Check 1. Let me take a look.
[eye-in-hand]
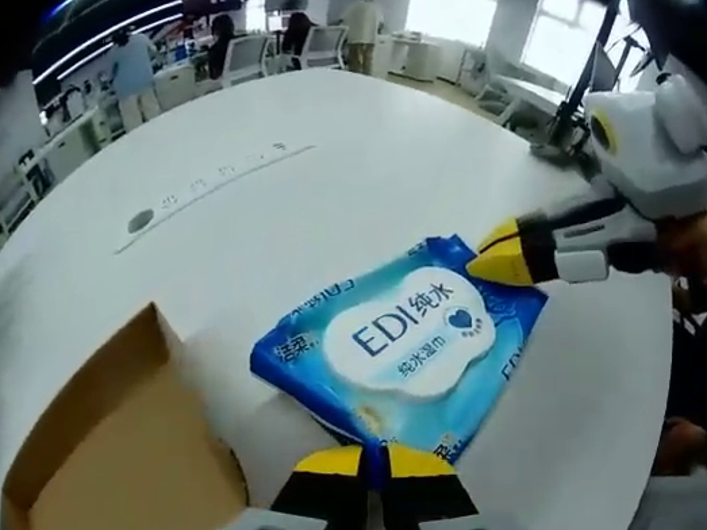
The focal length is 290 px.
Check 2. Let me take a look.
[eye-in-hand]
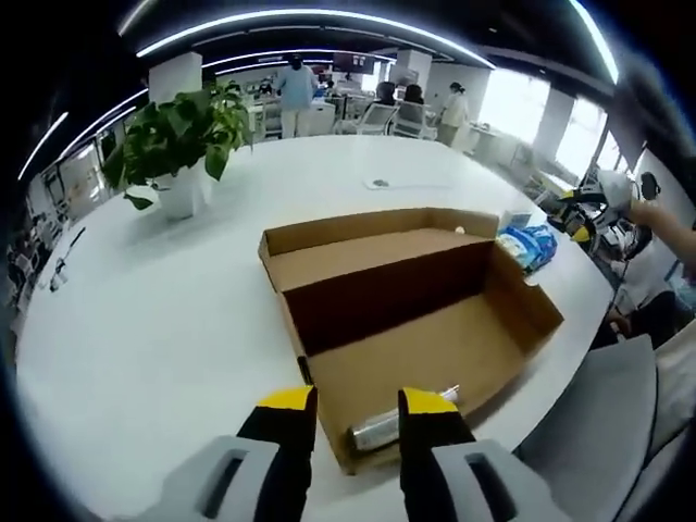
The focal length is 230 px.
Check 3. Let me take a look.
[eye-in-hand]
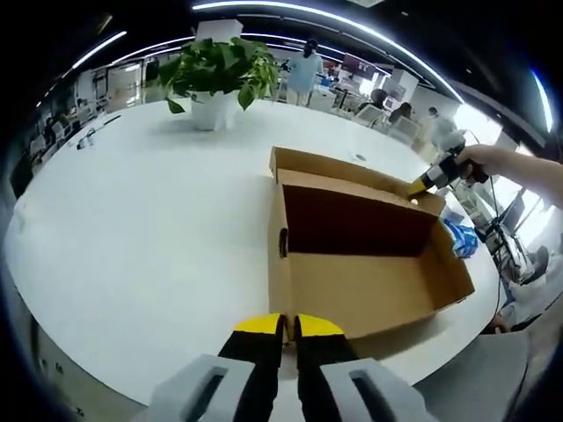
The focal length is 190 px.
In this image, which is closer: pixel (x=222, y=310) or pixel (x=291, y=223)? pixel (x=222, y=310)
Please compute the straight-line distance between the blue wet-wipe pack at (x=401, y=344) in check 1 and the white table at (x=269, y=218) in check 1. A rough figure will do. approx. 7in
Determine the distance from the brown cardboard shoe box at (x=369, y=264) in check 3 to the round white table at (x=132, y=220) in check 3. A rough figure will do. approx. 15in
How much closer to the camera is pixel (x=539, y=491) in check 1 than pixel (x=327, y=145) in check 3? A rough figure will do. 17in
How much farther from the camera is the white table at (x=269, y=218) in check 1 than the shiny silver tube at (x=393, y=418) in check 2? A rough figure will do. 4in
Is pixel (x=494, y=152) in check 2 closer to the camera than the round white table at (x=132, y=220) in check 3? no
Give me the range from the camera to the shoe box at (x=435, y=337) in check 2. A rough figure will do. approx. 11in
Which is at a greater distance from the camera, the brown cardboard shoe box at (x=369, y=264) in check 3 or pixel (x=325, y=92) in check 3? pixel (x=325, y=92) in check 3
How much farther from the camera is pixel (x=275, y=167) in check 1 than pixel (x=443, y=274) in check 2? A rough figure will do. 2in
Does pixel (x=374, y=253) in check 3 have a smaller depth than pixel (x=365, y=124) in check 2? yes
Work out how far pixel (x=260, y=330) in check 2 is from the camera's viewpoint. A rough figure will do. approx. 10in
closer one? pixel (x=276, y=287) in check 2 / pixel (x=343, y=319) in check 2 pixel (x=276, y=287) in check 2
